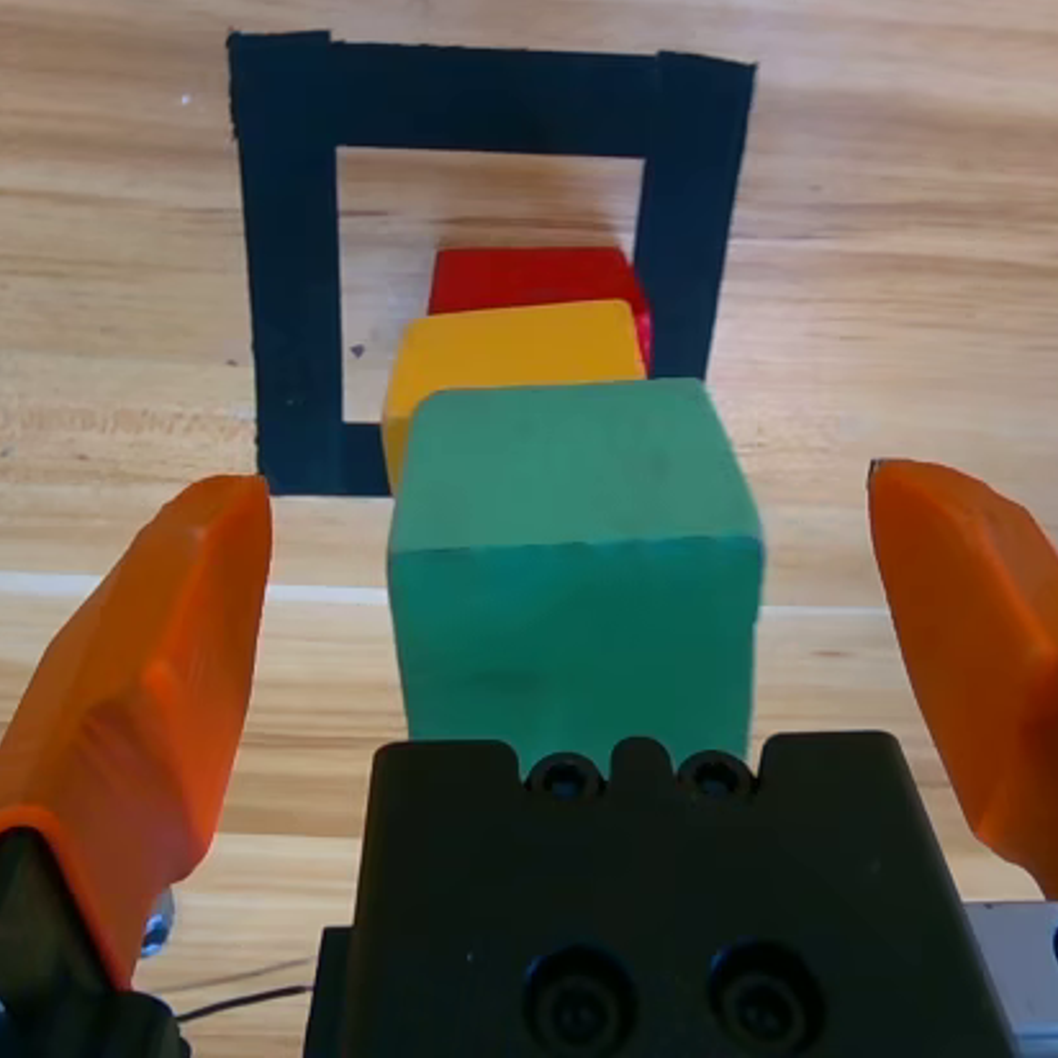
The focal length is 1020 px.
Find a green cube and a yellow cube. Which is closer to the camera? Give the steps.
Green cube: at (576, 530), depth ≈ 11.1 cm
Yellow cube: at (543, 345), depth ≈ 15.8 cm
Compare the depths: 11.1 < 15.8
Closer: green cube
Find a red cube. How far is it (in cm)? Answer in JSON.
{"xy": [473, 281], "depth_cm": 19.8}
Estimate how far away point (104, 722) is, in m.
0.092
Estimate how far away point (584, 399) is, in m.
0.131
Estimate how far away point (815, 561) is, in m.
0.252
